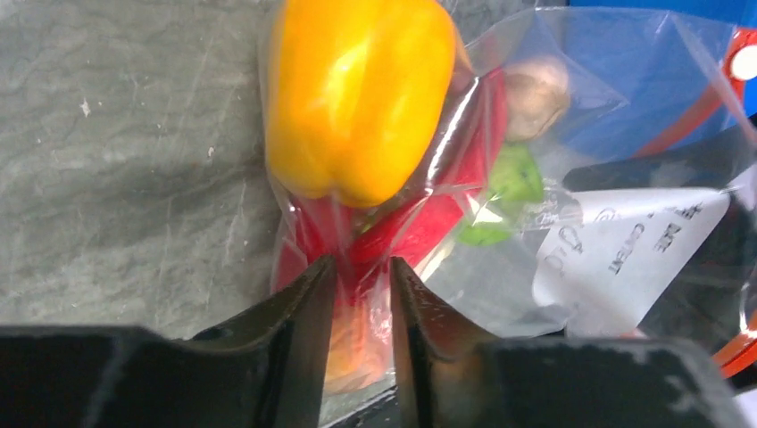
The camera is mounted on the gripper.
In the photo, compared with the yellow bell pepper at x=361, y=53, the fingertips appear lower.
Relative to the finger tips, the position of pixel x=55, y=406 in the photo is lower.
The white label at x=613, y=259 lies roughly 10.4 centimetres from the fingertips.
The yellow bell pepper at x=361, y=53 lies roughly 7.5 centimetres from the fingertips.
